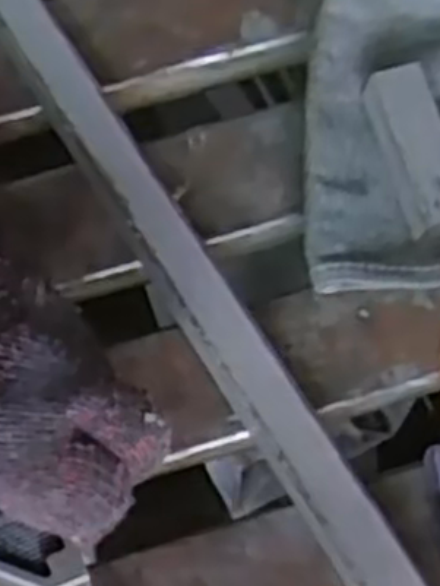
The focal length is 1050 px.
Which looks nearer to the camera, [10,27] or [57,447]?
[57,447]

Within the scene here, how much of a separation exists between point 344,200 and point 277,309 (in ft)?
0.16

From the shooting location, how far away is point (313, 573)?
0.36 meters

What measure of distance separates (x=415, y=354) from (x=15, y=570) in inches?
6.87

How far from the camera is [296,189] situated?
41.7 centimetres

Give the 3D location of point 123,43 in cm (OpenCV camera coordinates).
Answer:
(-4.0, -10.1, 43.7)

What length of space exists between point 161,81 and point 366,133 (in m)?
0.09

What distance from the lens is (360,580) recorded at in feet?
1.14

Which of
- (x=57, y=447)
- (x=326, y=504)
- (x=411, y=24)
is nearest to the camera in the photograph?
(x=57, y=447)

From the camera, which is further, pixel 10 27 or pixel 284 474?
pixel 10 27

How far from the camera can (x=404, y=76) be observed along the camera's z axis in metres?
0.41

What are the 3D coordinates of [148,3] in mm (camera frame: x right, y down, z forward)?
(-30, -119, 445)

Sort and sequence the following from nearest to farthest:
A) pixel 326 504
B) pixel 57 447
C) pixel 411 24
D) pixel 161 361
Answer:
pixel 57 447, pixel 326 504, pixel 161 361, pixel 411 24

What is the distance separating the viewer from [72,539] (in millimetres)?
302

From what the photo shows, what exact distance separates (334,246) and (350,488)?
0.309 ft

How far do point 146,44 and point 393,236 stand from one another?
0.420ft

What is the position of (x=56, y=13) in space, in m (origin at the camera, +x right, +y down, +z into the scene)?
(-0.068, -0.114, 0.440)

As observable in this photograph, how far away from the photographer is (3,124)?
42.9 centimetres

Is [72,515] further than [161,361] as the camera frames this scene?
No

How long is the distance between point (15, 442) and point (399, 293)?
0.18m

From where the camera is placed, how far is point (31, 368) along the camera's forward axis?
0.967 feet

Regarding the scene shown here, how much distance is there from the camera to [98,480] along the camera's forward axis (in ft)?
0.99

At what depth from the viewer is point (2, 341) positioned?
0.964 feet
